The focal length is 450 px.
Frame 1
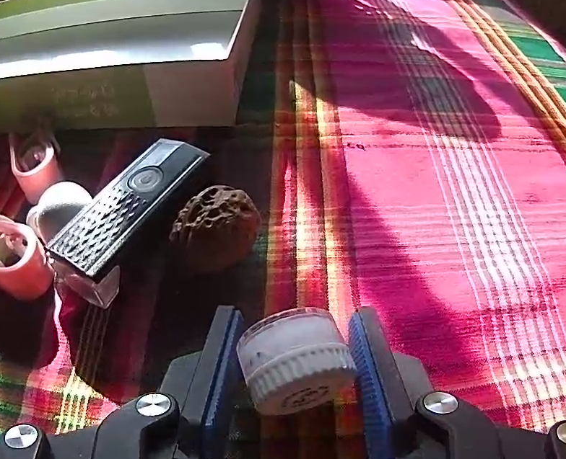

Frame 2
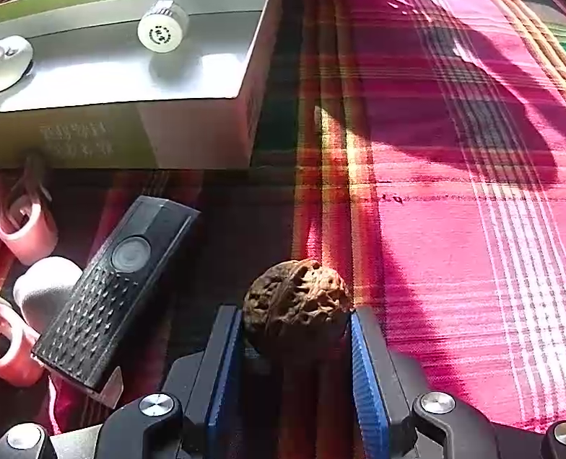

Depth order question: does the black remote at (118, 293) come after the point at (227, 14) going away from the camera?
no
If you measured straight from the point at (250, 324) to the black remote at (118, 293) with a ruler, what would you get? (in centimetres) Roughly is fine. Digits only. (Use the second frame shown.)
4
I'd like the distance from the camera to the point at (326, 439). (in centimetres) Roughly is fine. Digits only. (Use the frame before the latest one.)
11
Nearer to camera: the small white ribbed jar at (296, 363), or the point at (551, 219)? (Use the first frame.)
small white ribbed jar at (296, 363)
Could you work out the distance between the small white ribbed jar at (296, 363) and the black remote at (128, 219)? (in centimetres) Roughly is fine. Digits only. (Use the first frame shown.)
7
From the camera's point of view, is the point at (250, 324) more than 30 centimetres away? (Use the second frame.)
no
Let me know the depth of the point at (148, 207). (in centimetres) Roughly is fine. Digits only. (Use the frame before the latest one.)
14
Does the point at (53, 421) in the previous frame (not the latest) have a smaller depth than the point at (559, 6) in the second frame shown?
yes
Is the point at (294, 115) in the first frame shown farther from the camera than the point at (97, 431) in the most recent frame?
yes
